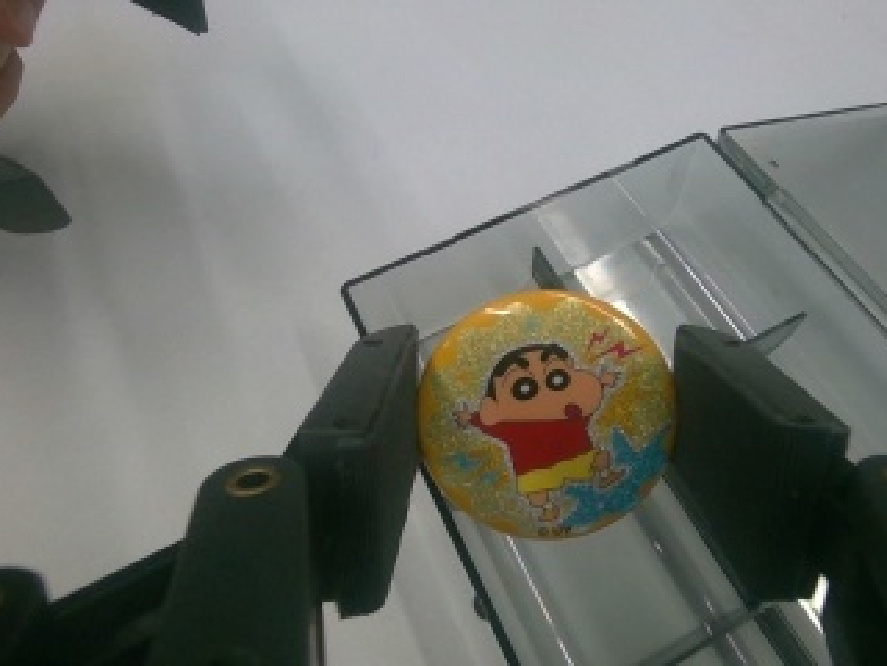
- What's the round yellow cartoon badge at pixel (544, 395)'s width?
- 3.7 centimetres
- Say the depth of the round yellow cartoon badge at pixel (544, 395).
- 8.3 centimetres
